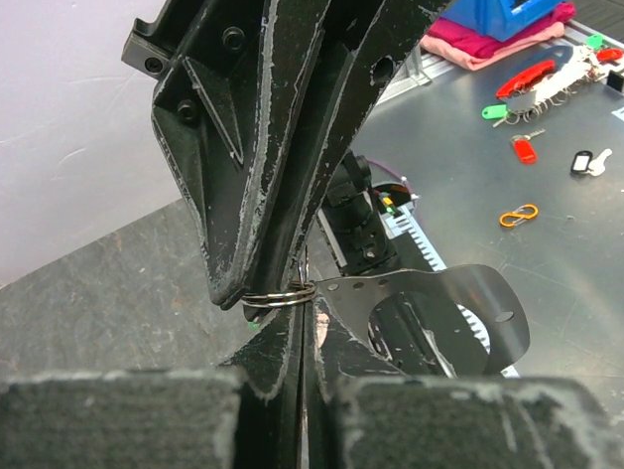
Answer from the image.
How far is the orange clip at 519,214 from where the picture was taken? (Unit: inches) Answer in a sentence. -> The distance between the lens and the orange clip at 519,214 is 23.0 in.
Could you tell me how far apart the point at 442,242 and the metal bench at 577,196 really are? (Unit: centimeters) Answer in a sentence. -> The metal bench at 577,196 lies at a distance from the point at 442,242 of about 18.7 cm.
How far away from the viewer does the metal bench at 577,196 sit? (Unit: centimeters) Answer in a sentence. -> The metal bench at 577,196 sits 57.3 cm from the camera.
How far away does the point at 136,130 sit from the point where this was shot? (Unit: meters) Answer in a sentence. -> Along the camera's viewing axis, the point at 136,130 is 0.798 m out.
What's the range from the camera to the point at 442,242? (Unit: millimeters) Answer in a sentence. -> The point at 442,242 has a depth from the camera of 600 mm.
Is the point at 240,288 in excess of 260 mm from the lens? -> no
